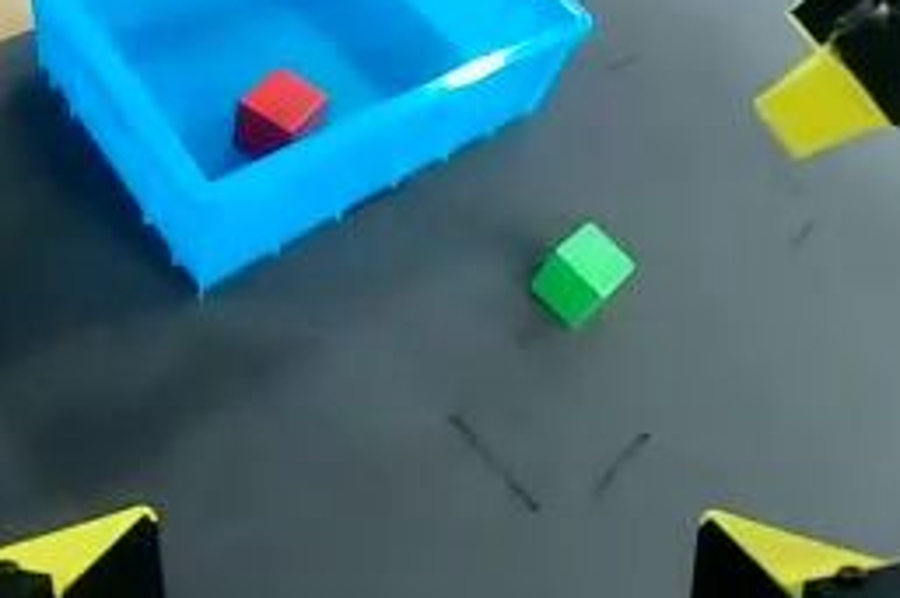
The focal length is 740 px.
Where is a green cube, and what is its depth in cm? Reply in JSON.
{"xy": [583, 271], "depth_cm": 31.3}
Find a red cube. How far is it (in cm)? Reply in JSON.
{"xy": [278, 106], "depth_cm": 31.0}
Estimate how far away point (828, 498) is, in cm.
31.7
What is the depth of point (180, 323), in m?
0.28
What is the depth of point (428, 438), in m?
0.28
